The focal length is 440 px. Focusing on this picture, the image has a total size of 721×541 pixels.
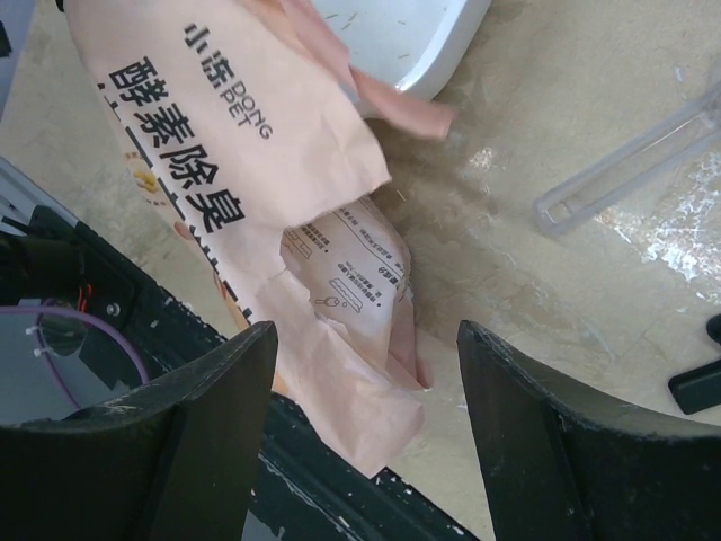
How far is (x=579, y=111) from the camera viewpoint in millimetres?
283

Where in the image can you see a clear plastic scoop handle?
(625, 158)

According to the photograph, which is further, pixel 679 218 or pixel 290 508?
pixel 290 508

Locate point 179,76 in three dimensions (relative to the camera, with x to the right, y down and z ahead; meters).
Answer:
(-0.100, -0.106, 0.230)

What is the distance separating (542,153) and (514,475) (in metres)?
0.250

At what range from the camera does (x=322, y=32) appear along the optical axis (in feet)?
0.707

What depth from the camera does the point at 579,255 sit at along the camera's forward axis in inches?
11.12

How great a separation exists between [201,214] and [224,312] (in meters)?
0.212

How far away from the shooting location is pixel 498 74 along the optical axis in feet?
0.999

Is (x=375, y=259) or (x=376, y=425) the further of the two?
(x=375, y=259)

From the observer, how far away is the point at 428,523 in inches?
12.63

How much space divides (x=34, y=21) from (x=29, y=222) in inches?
9.77

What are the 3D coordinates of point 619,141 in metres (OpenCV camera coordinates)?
(0.155, -0.085, 0.273)

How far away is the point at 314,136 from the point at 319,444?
0.246m

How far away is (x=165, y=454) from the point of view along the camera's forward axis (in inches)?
2.81

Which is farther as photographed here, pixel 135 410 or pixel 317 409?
pixel 317 409

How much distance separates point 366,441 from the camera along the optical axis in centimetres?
19.5

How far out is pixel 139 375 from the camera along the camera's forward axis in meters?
0.443
